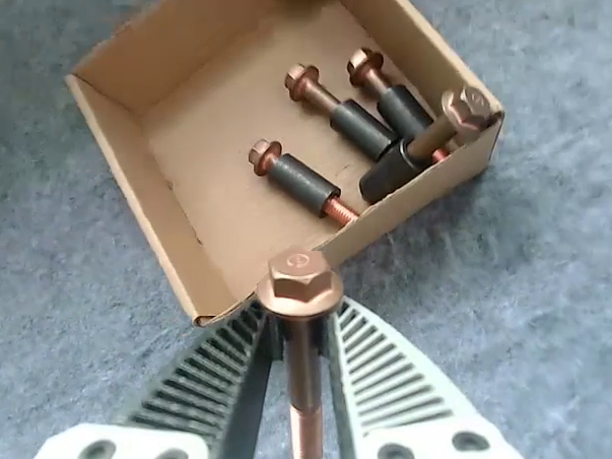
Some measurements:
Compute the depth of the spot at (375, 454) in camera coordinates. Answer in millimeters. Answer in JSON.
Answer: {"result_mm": 74}
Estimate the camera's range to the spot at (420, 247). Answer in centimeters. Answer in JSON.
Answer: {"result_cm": 22.5}
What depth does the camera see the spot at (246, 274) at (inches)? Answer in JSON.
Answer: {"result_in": 9.5}
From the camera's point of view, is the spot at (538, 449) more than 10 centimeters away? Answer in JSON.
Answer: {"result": true}
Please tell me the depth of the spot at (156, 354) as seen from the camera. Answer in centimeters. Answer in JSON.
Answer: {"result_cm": 24.5}
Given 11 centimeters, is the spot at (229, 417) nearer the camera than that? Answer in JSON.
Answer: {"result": true}
